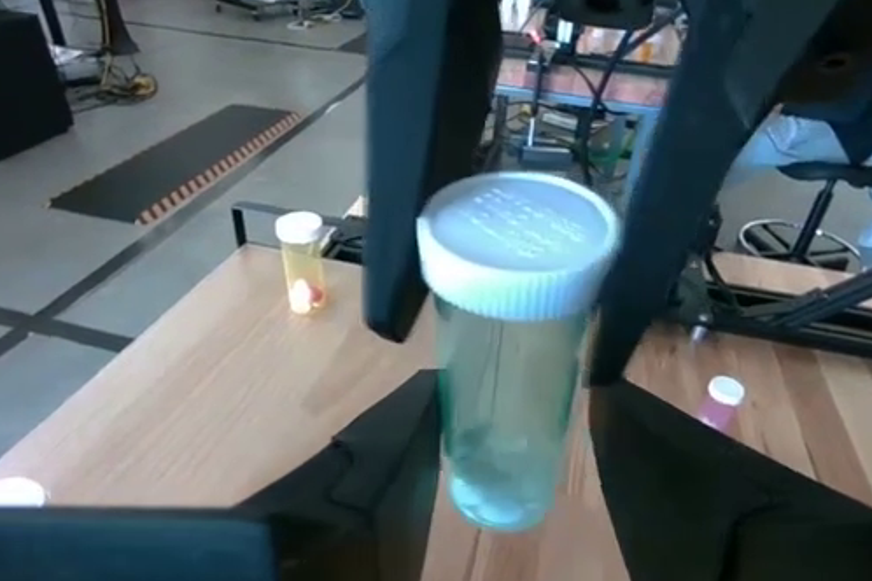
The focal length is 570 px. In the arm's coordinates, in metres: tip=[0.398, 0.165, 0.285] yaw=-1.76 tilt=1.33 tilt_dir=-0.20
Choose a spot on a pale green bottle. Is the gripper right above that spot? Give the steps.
Pale green bottle: at (513, 347)
Going straight down, the gripper lands at: (527, 399)
Offset right in the picture ≈ -0.005 m
Offset up in the picture ≈ -0.014 m, after correcting for the viewing angle (in raw pixels, the point is above the landing spot)
Picture right, in the arm's axes = (cos(yaw), sin(yaw)) = (cos(-1.76), sin(-1.76)) = (-0.188, -0.982)
Picture up, in the arm's axes = (-sin(yaw), cos(yaw)) = (0.982, -0.188)
Move = offset right × picture right + offset up × picture up = -0.005 × (-0.188, -0.982) + (-0.014) × (0.982, -0.188) = (-0.013, 0.008) m
Goal = tip + move = (0.398, 0.165) + (-0.013, 0.008) = (0.385, 0.173) m
Distance to move = √((-0.013)² + 0.008²) = 0.015 m
Lined up (within 0.02 m)? 0.015 < 0.02, so yes
